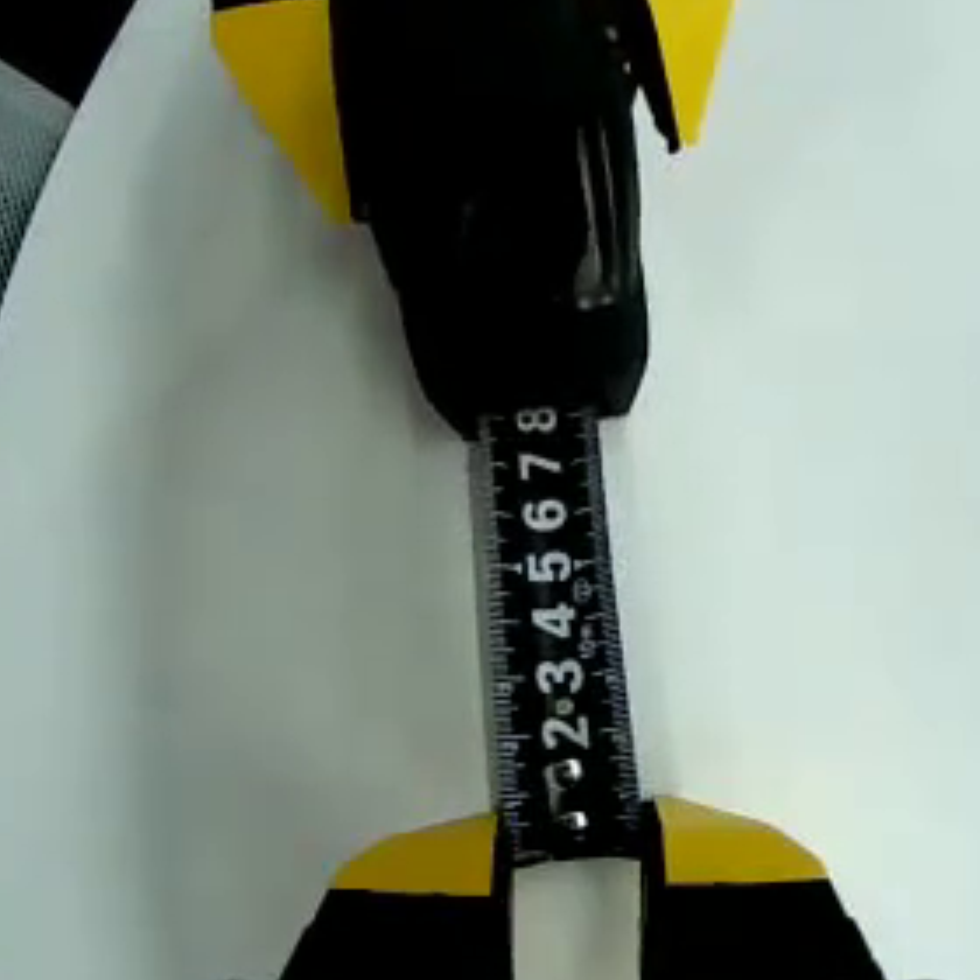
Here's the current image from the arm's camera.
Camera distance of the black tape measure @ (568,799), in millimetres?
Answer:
115
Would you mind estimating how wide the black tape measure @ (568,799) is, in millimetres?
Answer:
24
